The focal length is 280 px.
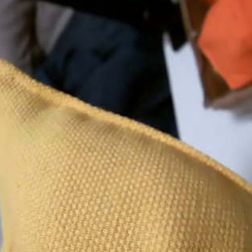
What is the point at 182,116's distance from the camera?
1.327 ft

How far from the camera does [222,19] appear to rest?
21.5 cm

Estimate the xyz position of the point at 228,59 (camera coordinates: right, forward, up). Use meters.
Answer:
(0.078, 0.217, 0.051)

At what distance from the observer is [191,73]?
391mm

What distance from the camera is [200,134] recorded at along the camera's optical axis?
37.5 centimetres

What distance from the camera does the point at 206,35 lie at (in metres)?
0.23

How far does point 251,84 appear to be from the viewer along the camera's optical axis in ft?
0.73

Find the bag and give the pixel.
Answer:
[132,234]

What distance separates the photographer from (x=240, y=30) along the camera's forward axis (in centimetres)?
20.2

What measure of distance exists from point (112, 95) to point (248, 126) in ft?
1.00

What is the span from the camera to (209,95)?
0.854ft

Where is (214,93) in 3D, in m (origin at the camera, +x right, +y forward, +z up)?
(0.081, 0.261, 0.030)
